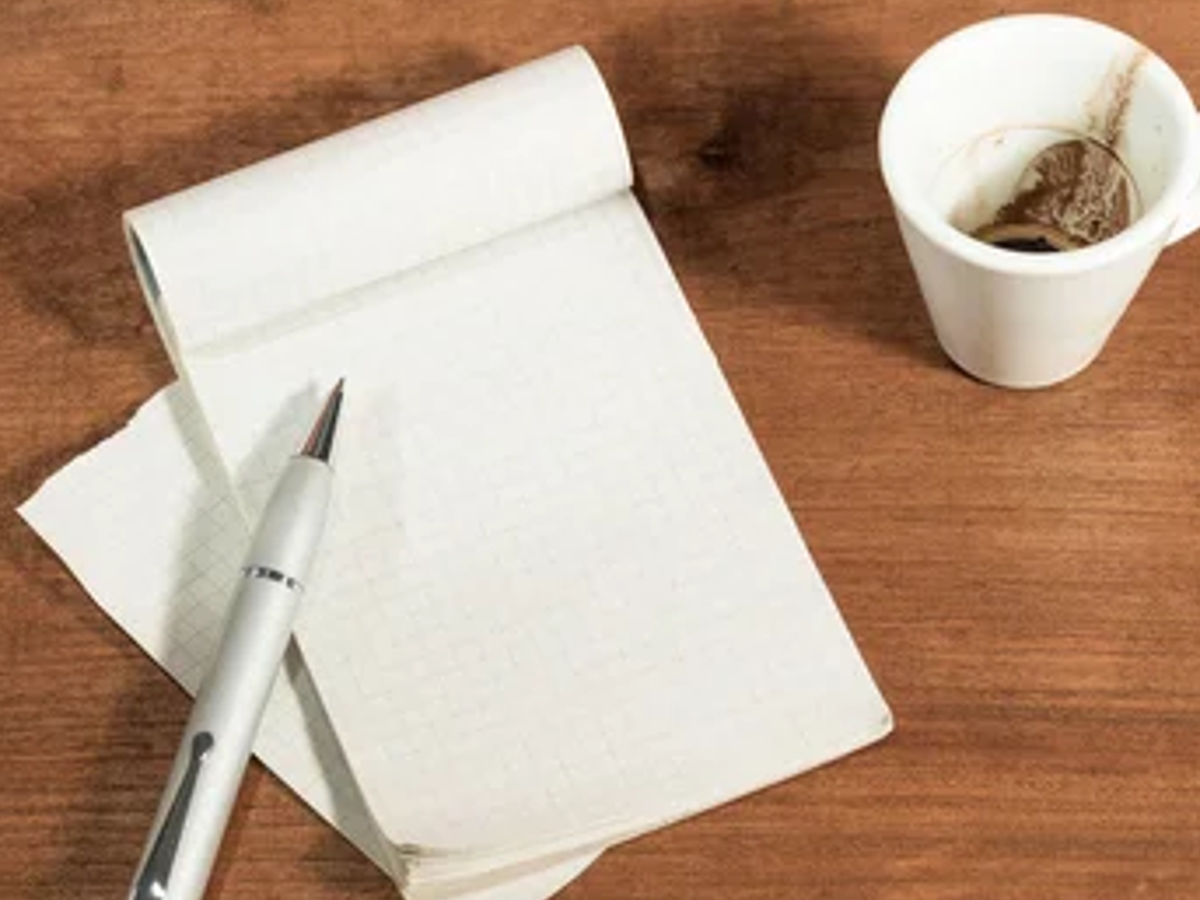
Q: What is the depth value of the curled paper page @ 498,492? Answer in centimeters.
A: 72.1
Q: Depth reading at the pen @ 225,726? Answer in centimeters.
A: 67.3
Q: How far is the curled paper page @ 498,492 located from the graph paper page @ 180,625? Answer in centimeters.
A: 7.3
Q: What is the distance between the camera and the pen clip? Answer in centimeters.
A: 66.2
Q: what is distance between the point at 236,835 and the pen clip @ 166,852
Answer in centimeters.
A: 2.5
Q: The white ceramic cup @ 988,155 to the pen @ 225,726, how far? Answer in centimeters.
A: 20.1
Q: So how far is the point at 967,464 from the point at 530,204? Answer in centimeters.
A: 11.4
